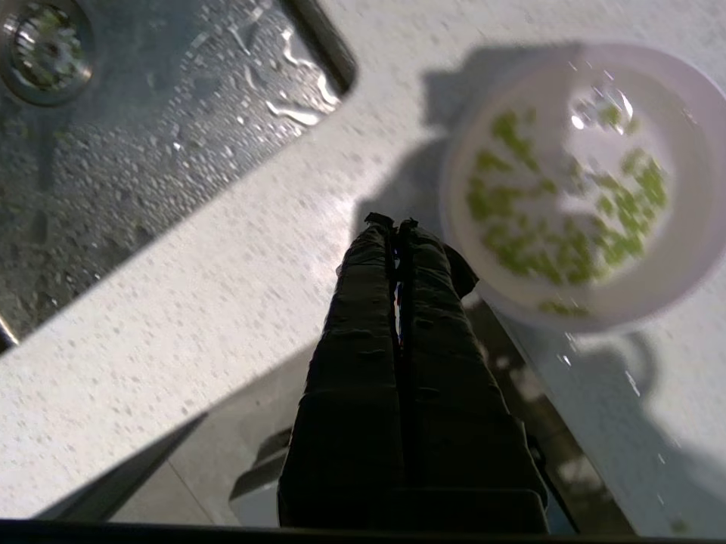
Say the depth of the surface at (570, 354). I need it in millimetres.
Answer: The depth is 266 millimetres.
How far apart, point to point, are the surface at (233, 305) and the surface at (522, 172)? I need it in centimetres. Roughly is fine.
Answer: Just about 17 centimetres.
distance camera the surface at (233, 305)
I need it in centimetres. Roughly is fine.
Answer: I'd say 29 centimetres.
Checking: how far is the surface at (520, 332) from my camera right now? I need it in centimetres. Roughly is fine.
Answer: Its depth is about 27 centimetres.
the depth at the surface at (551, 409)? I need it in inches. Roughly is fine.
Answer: Somewhere near 11 inches.
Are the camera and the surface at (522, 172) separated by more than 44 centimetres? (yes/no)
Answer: No
